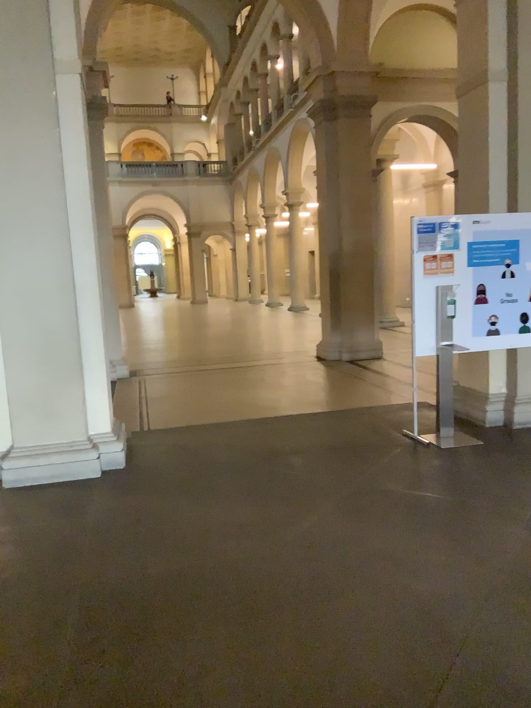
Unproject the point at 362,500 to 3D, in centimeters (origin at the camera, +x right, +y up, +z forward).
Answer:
(64, -101, 384)

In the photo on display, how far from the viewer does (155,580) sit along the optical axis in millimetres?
2951

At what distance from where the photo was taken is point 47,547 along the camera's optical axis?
3381mm

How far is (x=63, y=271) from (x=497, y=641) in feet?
12.2

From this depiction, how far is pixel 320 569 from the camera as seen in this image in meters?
2.99

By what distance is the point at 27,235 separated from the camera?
4.43m

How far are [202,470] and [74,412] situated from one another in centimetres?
111

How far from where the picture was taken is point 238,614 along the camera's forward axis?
2646mm

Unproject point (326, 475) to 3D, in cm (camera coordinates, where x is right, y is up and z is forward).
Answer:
(46, -95, 434)

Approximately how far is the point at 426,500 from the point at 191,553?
1.55 meters

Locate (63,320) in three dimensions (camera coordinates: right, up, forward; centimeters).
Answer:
(-155, 20, 454)

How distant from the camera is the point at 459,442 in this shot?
16.0 ft

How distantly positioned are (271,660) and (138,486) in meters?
2.20

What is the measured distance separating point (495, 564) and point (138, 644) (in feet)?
5.77

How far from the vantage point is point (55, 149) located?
14.5 ft

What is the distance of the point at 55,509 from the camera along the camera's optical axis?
3943mm

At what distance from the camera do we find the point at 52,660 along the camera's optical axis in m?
2.37

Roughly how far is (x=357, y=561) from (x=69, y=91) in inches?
150
